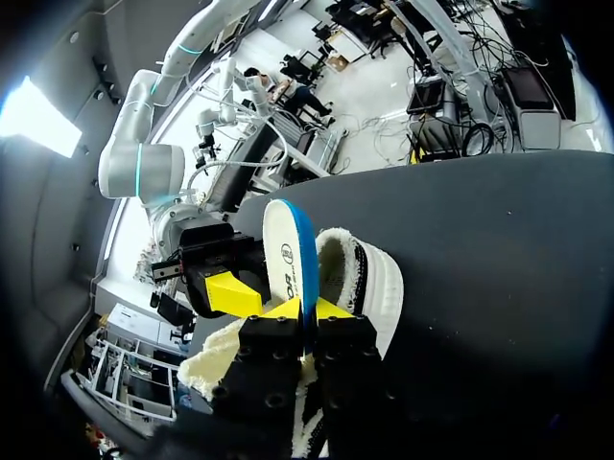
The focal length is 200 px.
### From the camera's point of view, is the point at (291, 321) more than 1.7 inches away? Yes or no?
yes

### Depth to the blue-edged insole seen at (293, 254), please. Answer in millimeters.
117 millimeters

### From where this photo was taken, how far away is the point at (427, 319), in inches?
4.1 inches

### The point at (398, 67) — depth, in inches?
65.6 inches

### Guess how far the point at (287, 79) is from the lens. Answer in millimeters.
2065 millimeters

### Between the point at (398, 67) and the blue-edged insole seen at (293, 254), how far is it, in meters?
2.656 meters

